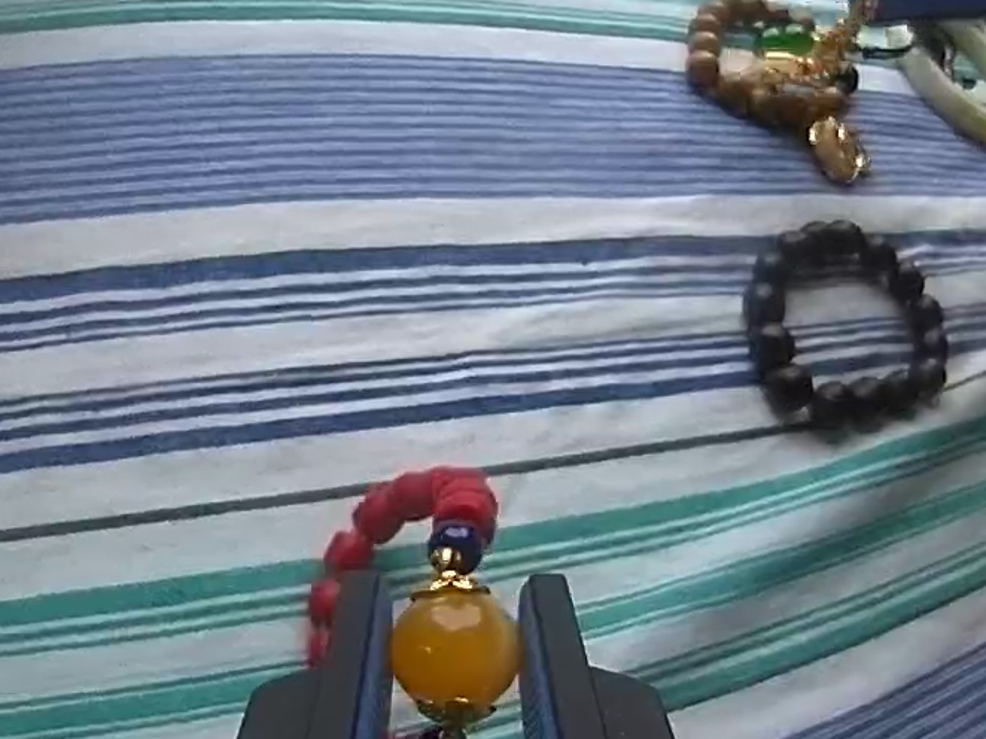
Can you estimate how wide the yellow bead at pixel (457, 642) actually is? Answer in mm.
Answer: 16 mm.
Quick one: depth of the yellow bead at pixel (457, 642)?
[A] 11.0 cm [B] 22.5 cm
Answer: [A] 11.0 cm
